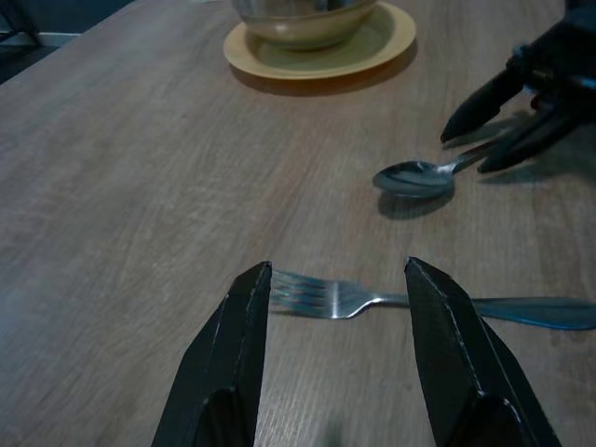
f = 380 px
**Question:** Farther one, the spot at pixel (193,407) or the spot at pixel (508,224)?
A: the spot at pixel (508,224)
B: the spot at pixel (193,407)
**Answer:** A

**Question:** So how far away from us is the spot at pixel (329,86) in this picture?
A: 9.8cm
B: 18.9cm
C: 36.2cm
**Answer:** C

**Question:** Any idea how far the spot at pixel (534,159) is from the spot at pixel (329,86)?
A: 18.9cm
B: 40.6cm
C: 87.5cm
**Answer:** A

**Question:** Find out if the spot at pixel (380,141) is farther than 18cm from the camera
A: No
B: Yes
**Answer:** B

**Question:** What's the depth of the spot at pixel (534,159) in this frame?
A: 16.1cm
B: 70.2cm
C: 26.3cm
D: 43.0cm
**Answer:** C

